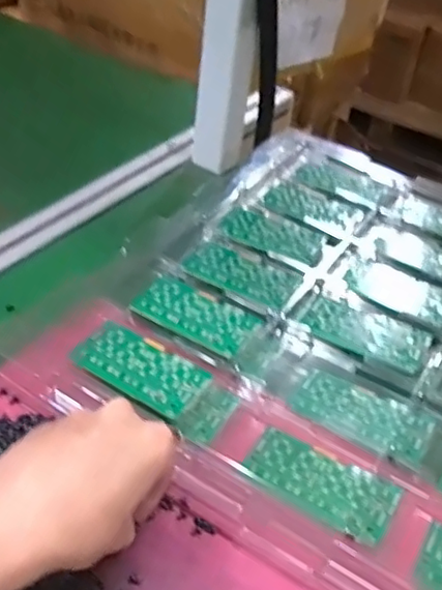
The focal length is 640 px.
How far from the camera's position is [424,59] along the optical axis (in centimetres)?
233.6

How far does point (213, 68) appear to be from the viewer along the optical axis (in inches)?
24.92

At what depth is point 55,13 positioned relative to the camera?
46.51 inches

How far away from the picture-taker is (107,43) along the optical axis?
3.751 ft

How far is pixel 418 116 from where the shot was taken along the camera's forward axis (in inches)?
96.13

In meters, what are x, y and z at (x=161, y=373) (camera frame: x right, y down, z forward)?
(-0.040, 0.053, 0.432)

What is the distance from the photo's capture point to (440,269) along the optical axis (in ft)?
1.88

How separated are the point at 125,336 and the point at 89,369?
1.46 inches

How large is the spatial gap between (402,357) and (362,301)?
6.3 centimetres

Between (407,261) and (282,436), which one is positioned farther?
(407,261)

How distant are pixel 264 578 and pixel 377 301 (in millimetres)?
259

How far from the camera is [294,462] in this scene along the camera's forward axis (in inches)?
16.10

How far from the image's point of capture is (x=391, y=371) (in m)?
0.47

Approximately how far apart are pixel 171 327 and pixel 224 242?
0.12m

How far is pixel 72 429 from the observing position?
30.0 cm

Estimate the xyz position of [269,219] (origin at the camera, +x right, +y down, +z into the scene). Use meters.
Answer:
(0.045, -0.070, 0.601)

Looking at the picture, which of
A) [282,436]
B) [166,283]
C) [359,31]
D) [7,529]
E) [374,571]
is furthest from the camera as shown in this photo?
[359,31]

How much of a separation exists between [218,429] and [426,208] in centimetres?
35.9

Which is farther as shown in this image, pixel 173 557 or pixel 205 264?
pixel 205 264

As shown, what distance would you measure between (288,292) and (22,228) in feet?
0.83

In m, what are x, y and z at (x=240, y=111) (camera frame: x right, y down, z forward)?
(0.020, -0.189, 0.666)

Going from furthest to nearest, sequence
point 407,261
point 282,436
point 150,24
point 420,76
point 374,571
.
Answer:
point 420,76
point 150,24
point 407,261
point 282,436
point 374,571
